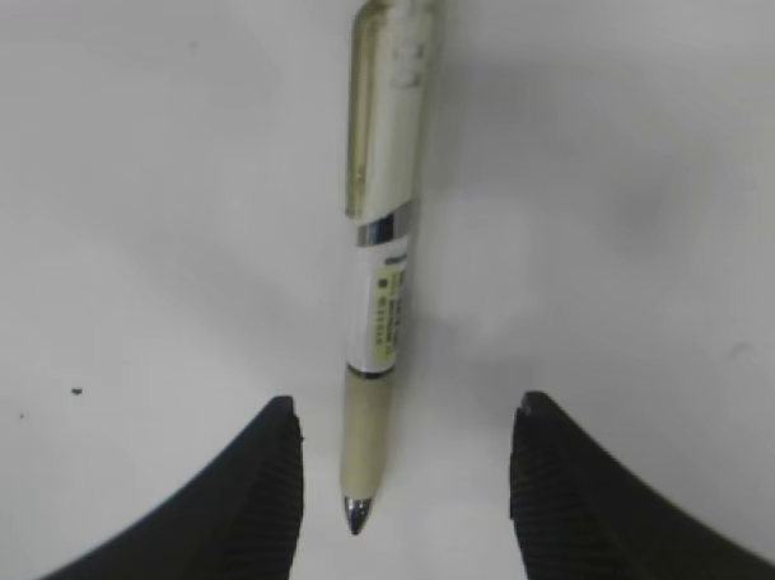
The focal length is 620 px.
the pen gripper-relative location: 0.001 metres left, 0.067 metres up and 0.024 metres forward
